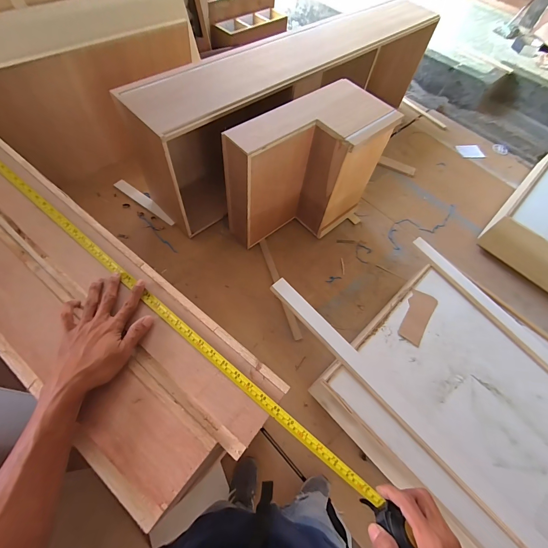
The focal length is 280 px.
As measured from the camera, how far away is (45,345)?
1.410 feet

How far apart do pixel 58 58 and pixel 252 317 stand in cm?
153.8

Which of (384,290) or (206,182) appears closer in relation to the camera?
(384,290)

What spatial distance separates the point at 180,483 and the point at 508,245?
2.009 metres

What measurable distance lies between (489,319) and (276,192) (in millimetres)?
1142

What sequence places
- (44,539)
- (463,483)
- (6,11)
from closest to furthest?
1. (44,539)
2. (463,483)
3. (6,11)

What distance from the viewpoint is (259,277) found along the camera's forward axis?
153.9 centimetres

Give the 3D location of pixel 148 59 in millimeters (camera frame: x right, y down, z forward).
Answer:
(-687, -1179, 1546)

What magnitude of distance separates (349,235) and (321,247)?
0.700 feet

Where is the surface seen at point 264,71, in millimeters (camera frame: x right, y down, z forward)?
(-44, -948, 1321)

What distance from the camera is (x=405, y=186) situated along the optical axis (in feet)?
6.789

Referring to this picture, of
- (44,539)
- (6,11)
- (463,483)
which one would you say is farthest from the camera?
(6,11)

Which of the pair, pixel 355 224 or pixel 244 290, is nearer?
pixel 244 290

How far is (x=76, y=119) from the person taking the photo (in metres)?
1.493

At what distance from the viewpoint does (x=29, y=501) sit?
0.303 meters

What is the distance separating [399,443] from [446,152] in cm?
199.2

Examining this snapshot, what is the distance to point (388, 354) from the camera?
45.70 inches

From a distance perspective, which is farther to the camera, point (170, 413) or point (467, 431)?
point (467, 431)

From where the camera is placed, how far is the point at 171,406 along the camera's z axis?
401 millimetres

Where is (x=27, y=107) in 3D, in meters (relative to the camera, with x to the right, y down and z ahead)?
(-1.153, -0.779, 1.317)

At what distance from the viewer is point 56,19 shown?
1456 mm

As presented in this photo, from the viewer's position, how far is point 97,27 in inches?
60.01

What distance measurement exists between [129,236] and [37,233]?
1.164m
